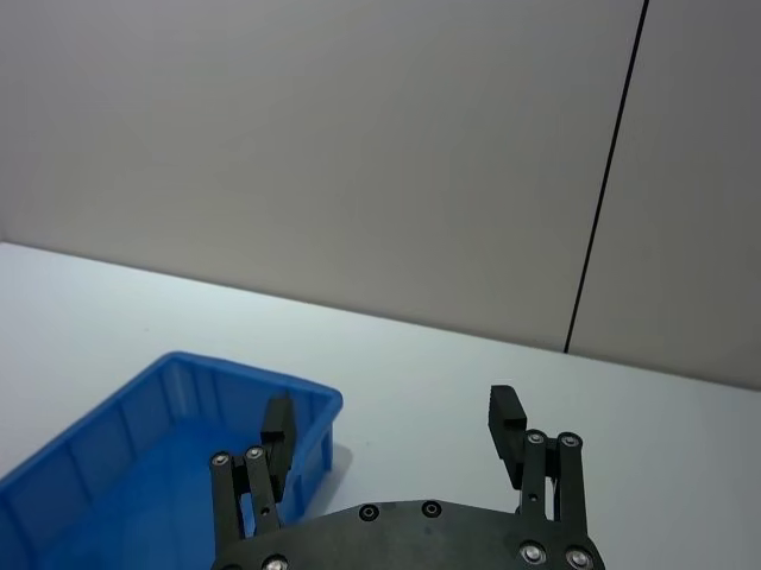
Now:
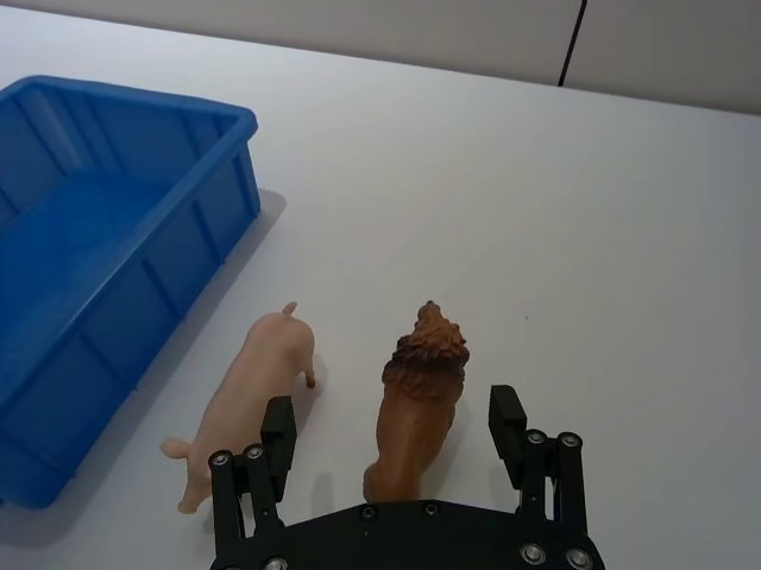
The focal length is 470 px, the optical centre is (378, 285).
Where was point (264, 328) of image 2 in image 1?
out of view
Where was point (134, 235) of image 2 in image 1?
hidden
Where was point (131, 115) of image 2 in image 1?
[243, 385]
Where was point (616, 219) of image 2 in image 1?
[628, 480]
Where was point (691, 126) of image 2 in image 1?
[677, 392]
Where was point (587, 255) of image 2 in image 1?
[609, 516]
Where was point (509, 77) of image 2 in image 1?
[524, 342]
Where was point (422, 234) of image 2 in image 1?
[468, 490]
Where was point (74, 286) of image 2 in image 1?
[181, 531]
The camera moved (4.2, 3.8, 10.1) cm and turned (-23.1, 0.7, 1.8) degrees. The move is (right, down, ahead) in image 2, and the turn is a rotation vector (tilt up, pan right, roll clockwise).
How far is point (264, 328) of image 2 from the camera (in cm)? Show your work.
In image 1: out of view, so can't triangulate
Depth ≈ 21.2 cm
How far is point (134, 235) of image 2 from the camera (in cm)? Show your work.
In image 1: hidden, so can't triangulate
Depth ≈ 22.2 cm
